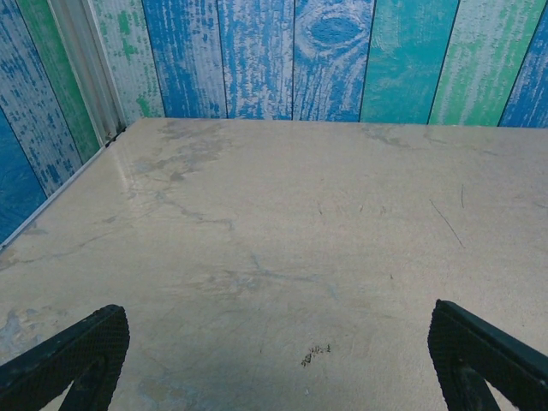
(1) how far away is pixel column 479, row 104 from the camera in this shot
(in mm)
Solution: The depth is 445 millimeters.
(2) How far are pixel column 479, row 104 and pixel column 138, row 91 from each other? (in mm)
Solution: About 474 millimeters, straight-line.
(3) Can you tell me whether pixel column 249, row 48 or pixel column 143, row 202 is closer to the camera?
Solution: Pixel column 143, row 202 sits closer.
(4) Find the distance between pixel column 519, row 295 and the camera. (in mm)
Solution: Its depth is about 230 millimeters.
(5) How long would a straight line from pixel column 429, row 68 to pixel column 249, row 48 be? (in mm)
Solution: Just about 233 millimeters.
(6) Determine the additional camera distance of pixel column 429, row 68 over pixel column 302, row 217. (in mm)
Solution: Pixel column 429, row 68 is farther by 126 millimeters.
